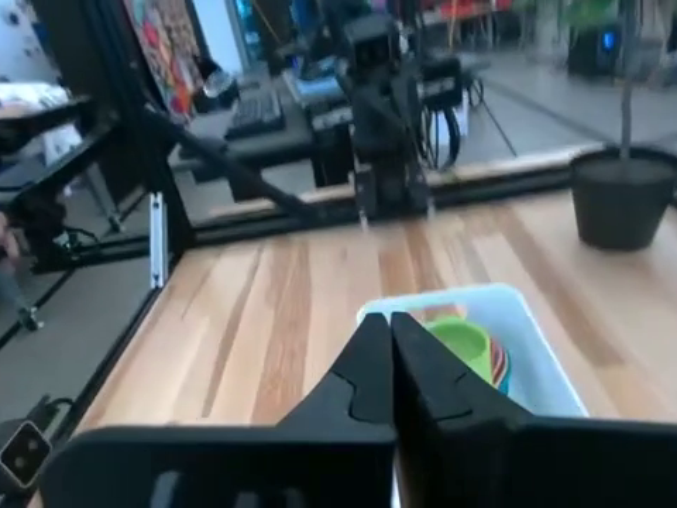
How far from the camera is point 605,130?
2.727 metres

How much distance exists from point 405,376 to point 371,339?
0.013 m

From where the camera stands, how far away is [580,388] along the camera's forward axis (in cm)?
37.8

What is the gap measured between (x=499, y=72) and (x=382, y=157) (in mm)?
4333

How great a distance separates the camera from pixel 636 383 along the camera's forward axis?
1.223 ft

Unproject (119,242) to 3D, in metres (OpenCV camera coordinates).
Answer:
(-0.378, -0.021, 0.781)

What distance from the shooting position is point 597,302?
46.9 centimetres

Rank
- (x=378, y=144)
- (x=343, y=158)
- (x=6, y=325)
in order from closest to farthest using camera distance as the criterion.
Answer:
1. (x=378, y=144)
2. (x=343, y=158)
3. (x=6, y=325)

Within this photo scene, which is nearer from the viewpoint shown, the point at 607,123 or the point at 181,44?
the point at 607,123

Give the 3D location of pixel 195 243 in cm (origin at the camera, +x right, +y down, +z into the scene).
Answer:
(-23.7, -1.7, 75.5)

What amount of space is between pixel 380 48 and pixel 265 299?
0.329 metres

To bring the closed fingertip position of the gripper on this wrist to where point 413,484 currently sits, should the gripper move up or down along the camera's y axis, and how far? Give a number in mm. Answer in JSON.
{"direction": "down", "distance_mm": 20}

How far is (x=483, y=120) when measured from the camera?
3.310m

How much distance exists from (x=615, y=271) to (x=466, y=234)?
0.190 meters

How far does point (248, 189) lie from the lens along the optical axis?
0.705 metres

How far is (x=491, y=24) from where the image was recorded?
15.124 feet

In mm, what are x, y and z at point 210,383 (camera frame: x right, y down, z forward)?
(-133, 134, 472)

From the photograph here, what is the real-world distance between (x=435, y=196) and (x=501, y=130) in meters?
2.615

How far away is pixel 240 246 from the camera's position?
2.410ft

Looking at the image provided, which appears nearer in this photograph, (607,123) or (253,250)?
(253,250)

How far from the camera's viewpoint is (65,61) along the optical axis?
10.037ft

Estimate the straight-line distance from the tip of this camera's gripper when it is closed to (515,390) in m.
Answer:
0.307

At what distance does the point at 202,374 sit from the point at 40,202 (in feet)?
1.507

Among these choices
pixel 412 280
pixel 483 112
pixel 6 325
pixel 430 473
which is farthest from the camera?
pixel 483 112

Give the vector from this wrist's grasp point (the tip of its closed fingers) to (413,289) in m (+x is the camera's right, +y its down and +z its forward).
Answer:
(0.081, 0.024, 0.439)

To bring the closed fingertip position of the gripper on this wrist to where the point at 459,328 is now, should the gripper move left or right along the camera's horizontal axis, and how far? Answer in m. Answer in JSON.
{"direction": "right", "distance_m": 0.083}

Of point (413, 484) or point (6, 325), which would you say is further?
point (6, 325)
